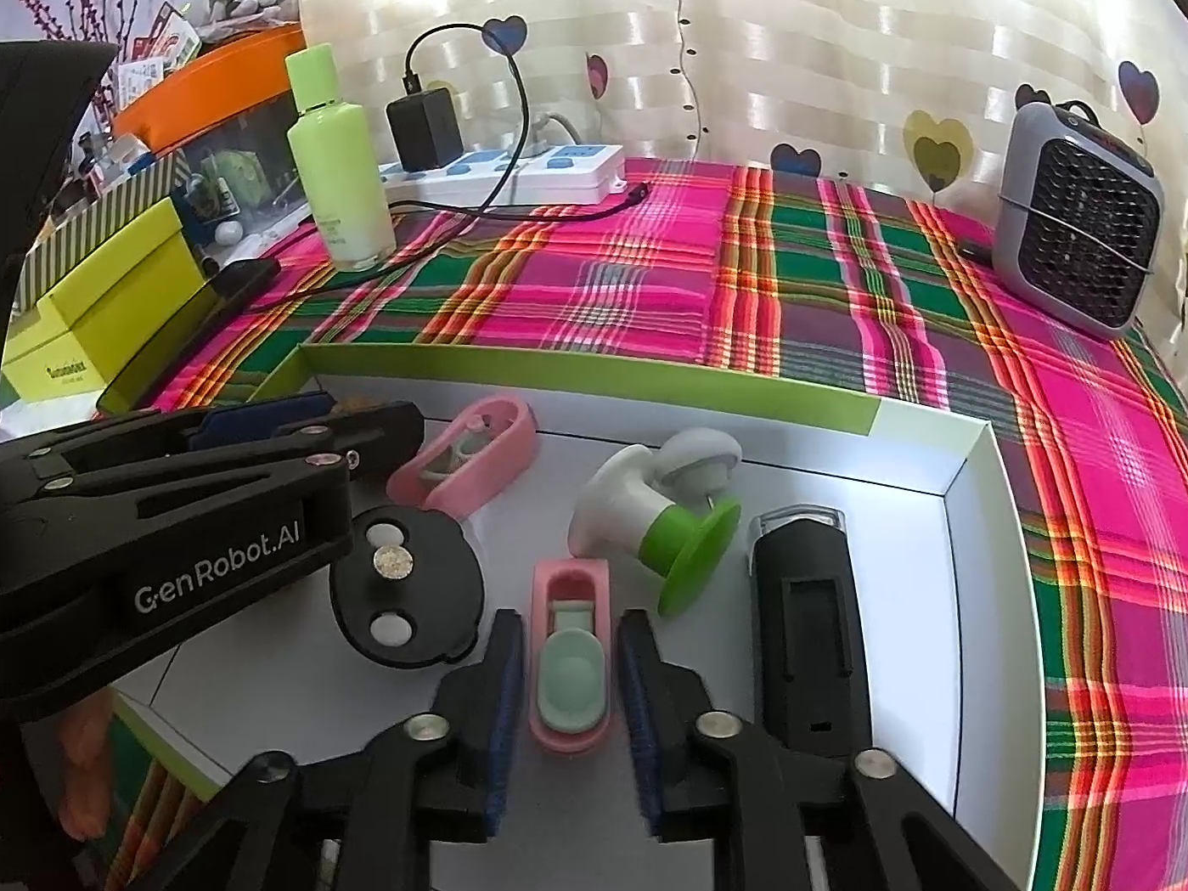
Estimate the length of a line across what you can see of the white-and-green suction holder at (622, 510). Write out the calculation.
Real span ≈ 3.6 cm
Edges: (605, 464), (727, 547)
Span in the image = √((727 - 605)² + (547 - 464)²) = 148 px
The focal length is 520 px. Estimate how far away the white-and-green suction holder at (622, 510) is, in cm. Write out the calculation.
Distance = focal length × real span / span in the image = 520 × 3.6 / 148 = 12.6 cm
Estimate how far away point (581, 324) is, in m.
0.22
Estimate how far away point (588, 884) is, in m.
0.09
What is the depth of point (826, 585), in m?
0.11
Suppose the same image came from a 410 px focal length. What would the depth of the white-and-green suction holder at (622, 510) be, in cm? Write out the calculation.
Distance = focal length × real span / span in the image = 410 × 3.6 / 148 = 10.0 cm
